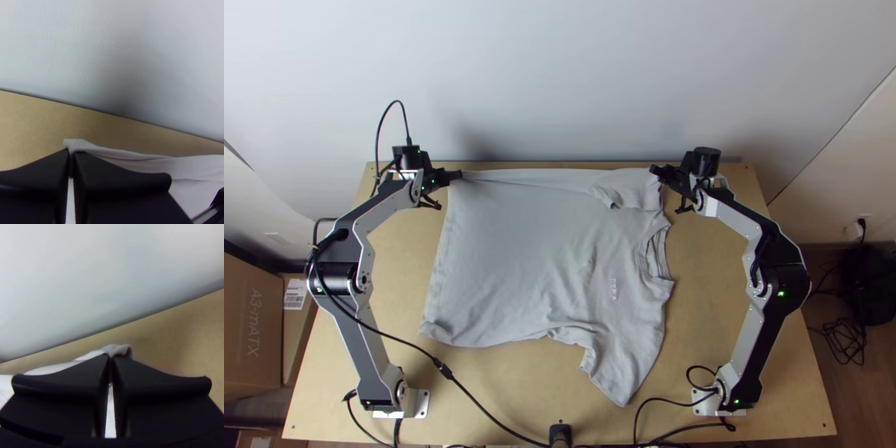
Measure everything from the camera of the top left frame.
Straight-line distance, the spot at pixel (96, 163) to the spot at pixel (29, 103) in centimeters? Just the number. 15.3
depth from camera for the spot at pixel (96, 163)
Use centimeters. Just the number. 6.7
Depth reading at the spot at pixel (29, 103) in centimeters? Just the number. 17.2
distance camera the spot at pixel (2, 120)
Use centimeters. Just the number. 14.0
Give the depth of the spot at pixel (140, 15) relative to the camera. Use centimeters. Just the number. 12.8
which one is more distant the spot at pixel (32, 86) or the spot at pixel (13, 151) spot at pixel (32, 86)
